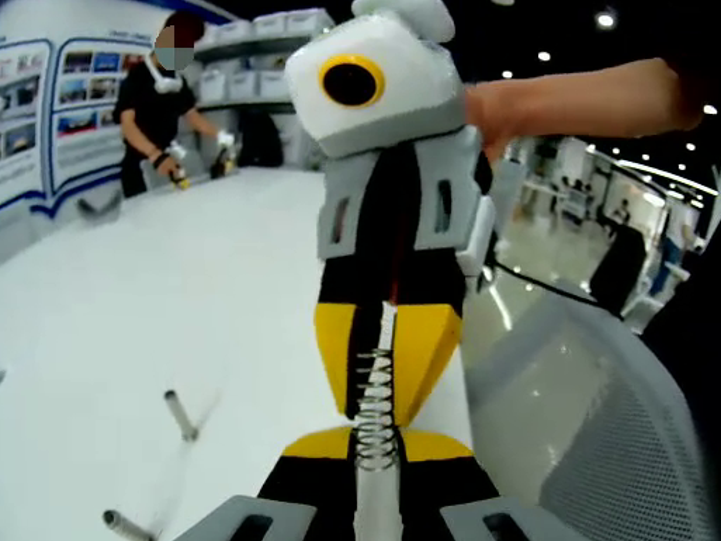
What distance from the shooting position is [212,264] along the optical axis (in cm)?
50.1

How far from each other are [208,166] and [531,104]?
162.5 cm

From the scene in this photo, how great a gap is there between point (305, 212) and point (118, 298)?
57.2cm

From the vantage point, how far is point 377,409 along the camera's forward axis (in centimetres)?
10.8

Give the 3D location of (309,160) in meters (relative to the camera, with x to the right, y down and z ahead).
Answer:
(-0.444, -0.963, 2.473)

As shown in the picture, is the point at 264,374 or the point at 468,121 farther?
the point at 264,374

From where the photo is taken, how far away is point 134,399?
8.67 inches

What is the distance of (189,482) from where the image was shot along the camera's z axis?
0.165 metres

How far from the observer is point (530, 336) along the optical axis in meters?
0.273

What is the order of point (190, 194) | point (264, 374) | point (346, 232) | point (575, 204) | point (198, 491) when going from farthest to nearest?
point (575, 204) → point (190, 194) → point (264, 374) → point (198, 491) → point (346, 232)

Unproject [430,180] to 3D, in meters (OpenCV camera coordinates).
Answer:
(0.031, -0.040, 0.125)

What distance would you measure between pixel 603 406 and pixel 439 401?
0.557ft

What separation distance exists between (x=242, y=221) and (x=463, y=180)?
2.325 ft

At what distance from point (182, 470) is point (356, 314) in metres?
0.214

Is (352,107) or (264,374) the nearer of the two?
(352,107)

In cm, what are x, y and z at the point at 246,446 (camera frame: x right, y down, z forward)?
(-10.0, 14.9, 21.1)

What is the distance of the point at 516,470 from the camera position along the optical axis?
0.661 ft

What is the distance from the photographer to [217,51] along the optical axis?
1887mm

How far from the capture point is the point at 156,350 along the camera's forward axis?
0.951ft

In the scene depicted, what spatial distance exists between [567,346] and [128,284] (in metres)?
0.627

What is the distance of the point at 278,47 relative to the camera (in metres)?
1.928

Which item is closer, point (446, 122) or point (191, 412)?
point (446, 122)

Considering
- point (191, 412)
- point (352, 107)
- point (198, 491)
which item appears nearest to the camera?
point (352, 107)
